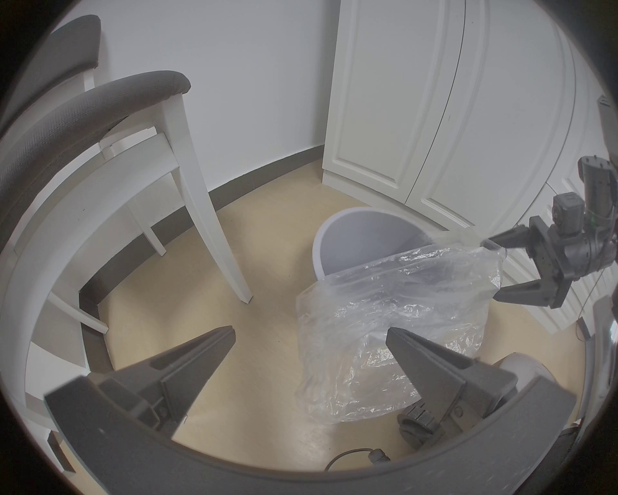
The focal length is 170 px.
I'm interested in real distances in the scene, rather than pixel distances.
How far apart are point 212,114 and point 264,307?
2.005ft

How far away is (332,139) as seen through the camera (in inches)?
24.00

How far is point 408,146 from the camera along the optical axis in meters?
0.453

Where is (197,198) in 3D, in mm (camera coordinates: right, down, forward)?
(-135, -60, 173)

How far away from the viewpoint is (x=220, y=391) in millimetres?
256

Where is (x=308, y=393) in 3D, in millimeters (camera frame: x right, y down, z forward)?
(-1, 296, 272)

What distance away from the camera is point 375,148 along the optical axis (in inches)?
21.04

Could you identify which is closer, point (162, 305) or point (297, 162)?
point (162, 305)

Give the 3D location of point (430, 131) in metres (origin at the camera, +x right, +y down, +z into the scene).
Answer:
(0.382, -0.367, 0.377)

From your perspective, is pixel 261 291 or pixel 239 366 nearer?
pixel 239 366

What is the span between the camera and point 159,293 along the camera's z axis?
0.380 meters

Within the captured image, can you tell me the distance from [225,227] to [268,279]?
282 millimetres

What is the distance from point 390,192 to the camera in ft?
1.966

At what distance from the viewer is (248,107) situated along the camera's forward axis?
475mm

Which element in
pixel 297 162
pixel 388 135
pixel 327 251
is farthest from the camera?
pixel 297 162

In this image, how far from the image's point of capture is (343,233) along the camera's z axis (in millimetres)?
298

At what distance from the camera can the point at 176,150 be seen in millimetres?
123

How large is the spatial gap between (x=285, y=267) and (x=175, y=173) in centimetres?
37.2

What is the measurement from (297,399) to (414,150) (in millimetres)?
762

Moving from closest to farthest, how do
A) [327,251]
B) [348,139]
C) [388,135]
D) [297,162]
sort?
[327,251], [388,135], [348,139], [297,162]

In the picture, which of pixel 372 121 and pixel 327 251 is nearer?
pixel 327 251

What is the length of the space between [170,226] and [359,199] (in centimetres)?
77.7

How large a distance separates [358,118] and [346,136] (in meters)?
0.087
